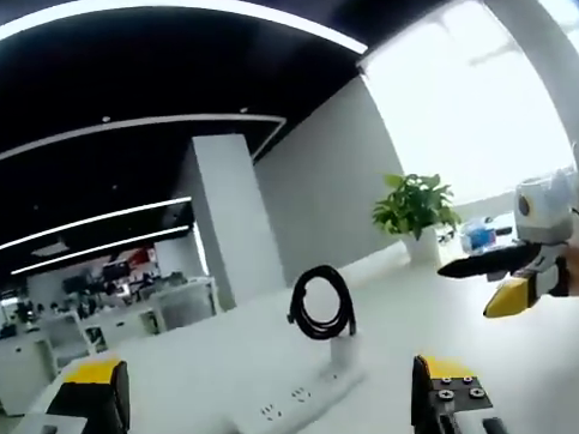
[request] Pixel x=318, y=168 vs pixel x=469, y=166: is the first one nearer the camera?
[reply] No
[request] distance from camera to pixel x=210, y=37? Give it in m. Use a full sentence.
[reply] Looking through the camera, pixel x=210, y=37 is about 1.72 metres away.
[request] Determine whether pixel x=267, y=306 is located at a distance greater than 0.41 metres from the camera.
[reply] Yes
[request] What's the difference between how far pixel x=426, y=65 is and how far pixel x=472, y=333 is from the camera? Give it in m. Use a full sentence.
[reply] The distance from the camera to pixel x=426, y=65 minus the distance to pixel x=472, y=333 comes out to 1.55 metres.
[request] Say the depth of pixel x=119, y=335. Give it in m. Use a full sentence.
[reply] Pixel x=119, y=335 sits 1.66 metres from the camera.
